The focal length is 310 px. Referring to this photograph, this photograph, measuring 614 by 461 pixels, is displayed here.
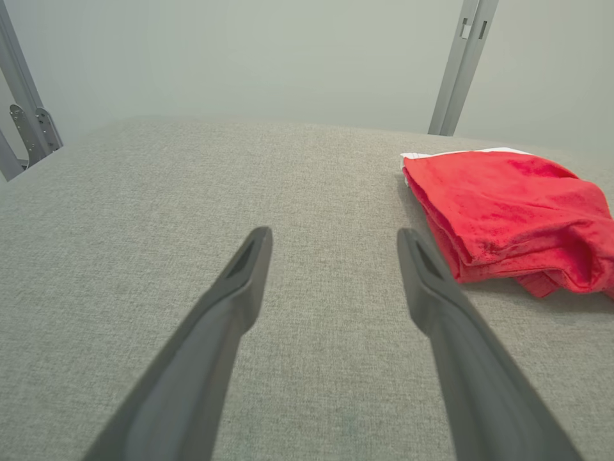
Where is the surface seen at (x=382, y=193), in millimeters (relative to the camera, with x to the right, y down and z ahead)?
(73, -36, 293)

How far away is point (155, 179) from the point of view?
0.304m

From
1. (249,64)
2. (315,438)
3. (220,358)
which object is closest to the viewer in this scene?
(220,358)

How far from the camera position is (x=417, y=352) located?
0.591ft

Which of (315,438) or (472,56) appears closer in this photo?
(315,438)

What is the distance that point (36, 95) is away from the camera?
30.03 inches

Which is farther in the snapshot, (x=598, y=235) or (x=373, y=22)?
(x=373, y=22)

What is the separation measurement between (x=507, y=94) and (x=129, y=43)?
2.843 ft

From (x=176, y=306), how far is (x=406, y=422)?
148mm

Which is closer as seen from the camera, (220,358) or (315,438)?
(220,358)

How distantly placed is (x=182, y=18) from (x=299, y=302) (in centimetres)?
70.1

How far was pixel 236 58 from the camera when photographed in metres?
0.678

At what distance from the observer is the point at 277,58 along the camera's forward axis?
671 mm

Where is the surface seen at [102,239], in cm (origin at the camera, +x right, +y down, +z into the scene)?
(-15.6, 0.6, 24.2)

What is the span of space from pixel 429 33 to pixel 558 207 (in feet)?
1.895

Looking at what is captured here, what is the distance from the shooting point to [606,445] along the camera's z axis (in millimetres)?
147

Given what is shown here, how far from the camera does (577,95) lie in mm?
662

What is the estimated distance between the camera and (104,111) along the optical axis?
78.1 centimetres

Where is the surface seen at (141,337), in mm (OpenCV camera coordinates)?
(-97, 62, 186)

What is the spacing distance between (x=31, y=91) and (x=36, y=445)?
92.5cm

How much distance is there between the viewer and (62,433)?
15.2cm

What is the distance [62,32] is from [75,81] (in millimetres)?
106

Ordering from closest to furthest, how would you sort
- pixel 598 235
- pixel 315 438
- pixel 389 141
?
pixel 315 438, pixel 598 235, pixel 389 141
